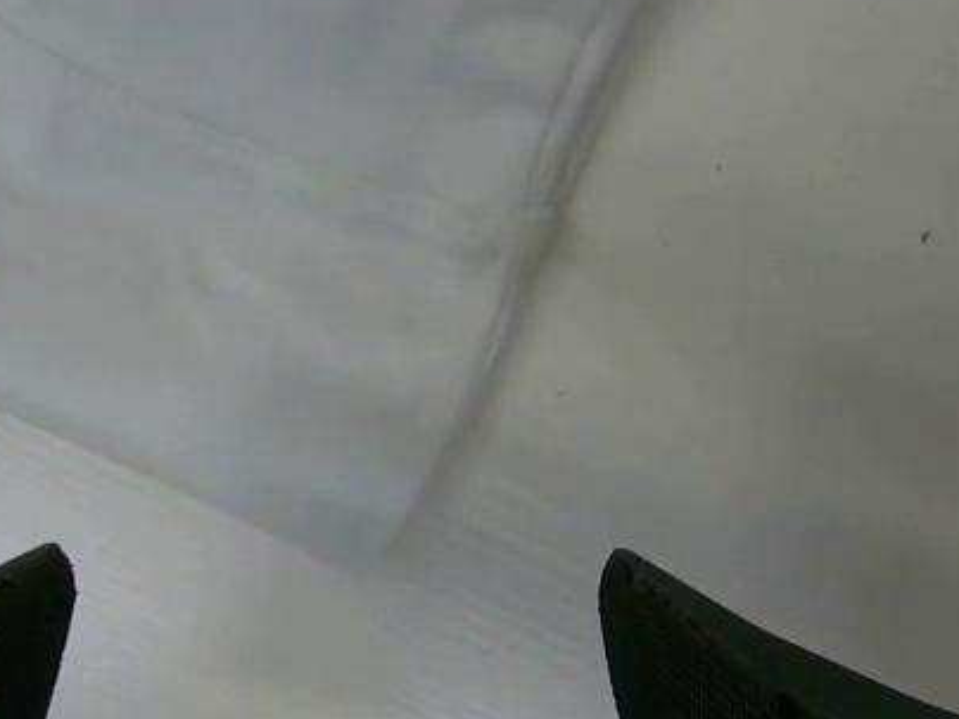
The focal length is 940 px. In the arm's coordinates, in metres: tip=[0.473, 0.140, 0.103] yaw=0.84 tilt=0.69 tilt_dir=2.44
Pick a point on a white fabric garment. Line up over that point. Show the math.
White fabric garment: at (193, 172)
Where the gripper would land: (360, 466)
Gap right in the image ≈ -0.039 m
Gap up in the image ≈ 0.070 m
Image right, in the arm's axes = (cos(yaw), sin(yaw)) = (cos(0.84), sin(0.84)) = (0.667, 0.745)
Image up, in the arm's axes = (-sin(yaw), cos(yaw)) = (-0.745, 0.667)
Move = gap right * image right + gap up * image up = -0.039 * (0.667, 0.745) + 0.070 * (-0.745, 0.667) = (-0.078, 0.018) m
New position = tip + move = (0.473, 0.140) + (-0.078, 0.018) = (0.395, 0.158) m
Distance to move = sqrt((-0.078)^2 + 0.018^2) = 0.080 m
Lined up to begin with (within 0.02 m)? 0.080 >= 0.02, so no
